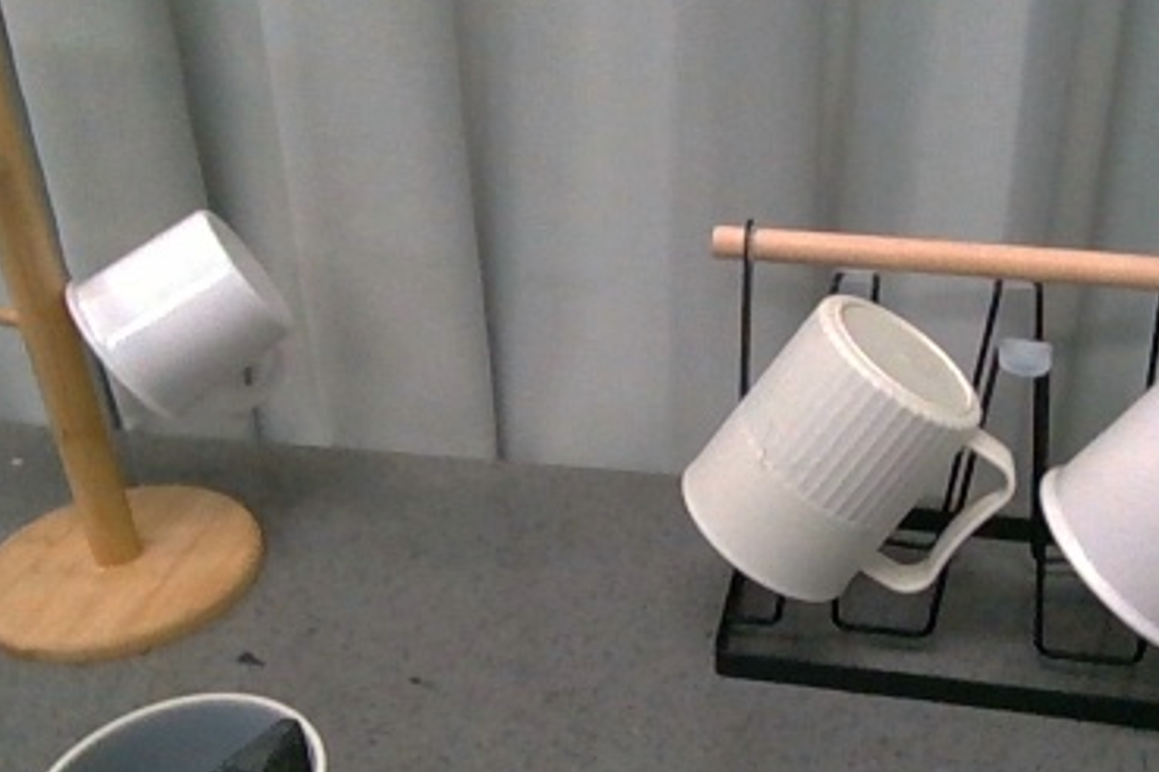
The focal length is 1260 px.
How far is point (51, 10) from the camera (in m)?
0.574
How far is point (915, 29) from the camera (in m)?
0.568
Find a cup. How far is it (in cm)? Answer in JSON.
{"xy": [862, 412], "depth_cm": 44.9}
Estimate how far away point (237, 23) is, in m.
0.603
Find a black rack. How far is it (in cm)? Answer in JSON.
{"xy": [1028, 644], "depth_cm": 55.5}
